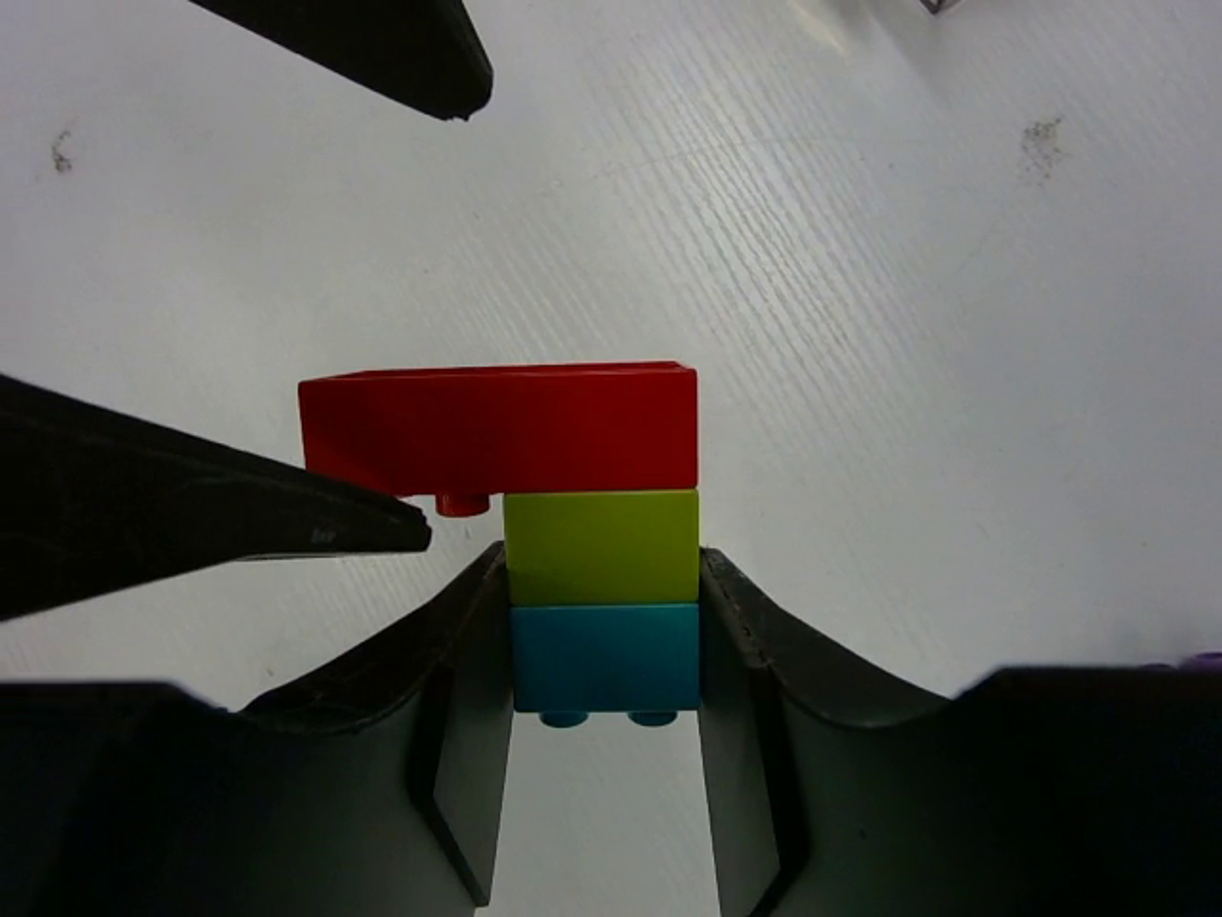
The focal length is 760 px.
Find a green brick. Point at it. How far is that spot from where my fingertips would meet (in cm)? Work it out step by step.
Where the fingertips would meet: pixel (604, 561), depth ≈ 14.9 cm
Green brick: pixel (608, 545), depth ≈ 12.4 cm
Ahead = object depth - fingertip depth = 12.4 - 14.9 = -2.5 cm
Right of the fingertips ≈ 0.1 cm
Down from the fingertips ≈ -0.6 cm
Total distance = √(ahead² + right² + down²) = √((-2.5)² + 0.1² + (-0.6)²) = 2.6 cm
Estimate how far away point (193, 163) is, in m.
0.281
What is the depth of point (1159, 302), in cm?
23.3
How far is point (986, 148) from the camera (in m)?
0.243
